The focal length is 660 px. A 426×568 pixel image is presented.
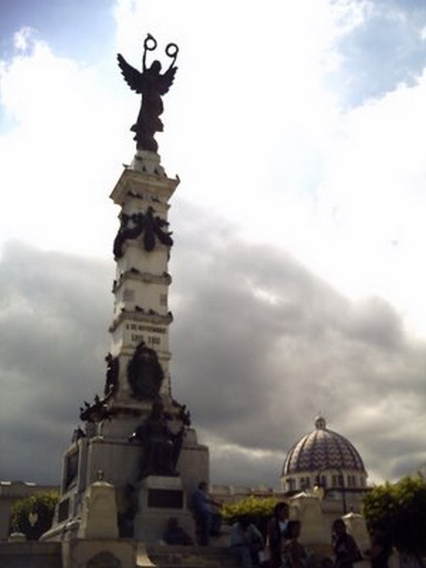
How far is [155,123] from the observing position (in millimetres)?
41500

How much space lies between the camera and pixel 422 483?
5259 centimetres

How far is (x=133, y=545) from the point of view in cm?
2050

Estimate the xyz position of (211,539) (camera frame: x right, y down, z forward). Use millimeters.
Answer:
(-64, 10766, 27859)

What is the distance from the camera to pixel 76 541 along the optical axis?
66.2ft

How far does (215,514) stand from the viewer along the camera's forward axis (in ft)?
95.0

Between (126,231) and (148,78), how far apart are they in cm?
1139

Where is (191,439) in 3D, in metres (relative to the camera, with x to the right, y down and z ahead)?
(-1.04, 7.64, 32.44)

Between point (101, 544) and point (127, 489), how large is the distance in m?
8.90

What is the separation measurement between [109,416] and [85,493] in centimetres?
663

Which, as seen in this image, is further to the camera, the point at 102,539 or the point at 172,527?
the point at 172,527

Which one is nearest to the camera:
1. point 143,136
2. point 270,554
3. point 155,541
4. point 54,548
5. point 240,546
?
point 270,554

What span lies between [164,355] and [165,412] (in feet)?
10.7

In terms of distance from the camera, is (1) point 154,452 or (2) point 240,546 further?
(1) point 154,452

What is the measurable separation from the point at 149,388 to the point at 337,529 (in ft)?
69.6

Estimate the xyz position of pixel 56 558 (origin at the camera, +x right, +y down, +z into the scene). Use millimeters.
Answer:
(-5034, 8802, 21203)

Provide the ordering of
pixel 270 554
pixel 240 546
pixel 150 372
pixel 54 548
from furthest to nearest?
pixel 150 372
pixel 54 548
pixel 240 546
pixel 270 554

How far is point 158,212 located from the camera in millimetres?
38188

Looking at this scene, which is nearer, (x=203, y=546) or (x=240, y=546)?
(x=240, y=546)

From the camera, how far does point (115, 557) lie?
20125mm

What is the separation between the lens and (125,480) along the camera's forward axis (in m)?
29.6

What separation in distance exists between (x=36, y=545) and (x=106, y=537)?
2.65 metres

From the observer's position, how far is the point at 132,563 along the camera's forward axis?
2019 centimetres
